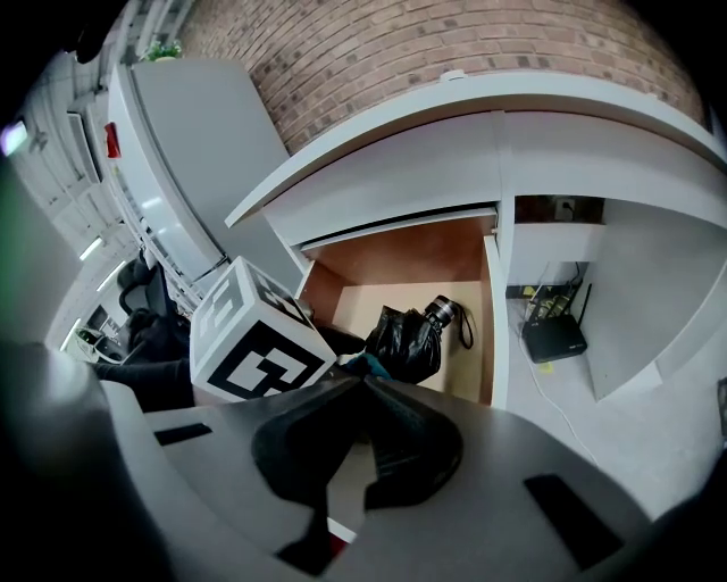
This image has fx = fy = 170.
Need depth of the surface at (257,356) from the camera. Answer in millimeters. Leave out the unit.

82

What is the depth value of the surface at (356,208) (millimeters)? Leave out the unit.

181

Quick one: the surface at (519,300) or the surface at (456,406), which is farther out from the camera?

surface at (519,300)

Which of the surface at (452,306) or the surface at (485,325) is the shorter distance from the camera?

surface at (485,325)

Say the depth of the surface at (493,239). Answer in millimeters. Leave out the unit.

156

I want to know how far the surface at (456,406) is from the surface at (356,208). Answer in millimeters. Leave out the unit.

194

